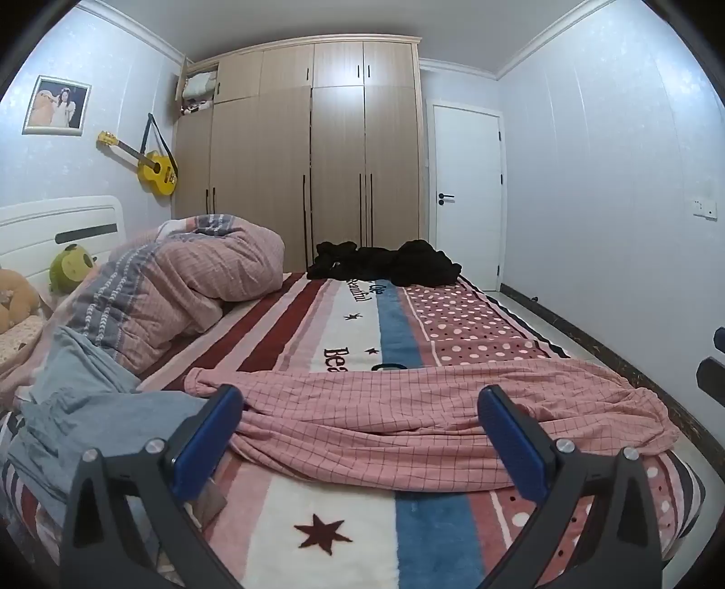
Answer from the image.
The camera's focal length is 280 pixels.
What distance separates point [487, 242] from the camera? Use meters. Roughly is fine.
2.75 m from the camera.
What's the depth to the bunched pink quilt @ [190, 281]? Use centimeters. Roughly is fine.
Roughly 65 cm.
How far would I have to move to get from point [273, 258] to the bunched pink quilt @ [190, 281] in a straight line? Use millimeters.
The distance is about 400 mm.
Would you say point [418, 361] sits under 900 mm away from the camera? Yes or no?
Yes
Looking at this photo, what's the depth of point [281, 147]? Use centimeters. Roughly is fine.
Depth: 186 cm.
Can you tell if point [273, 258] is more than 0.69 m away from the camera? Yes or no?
Yes
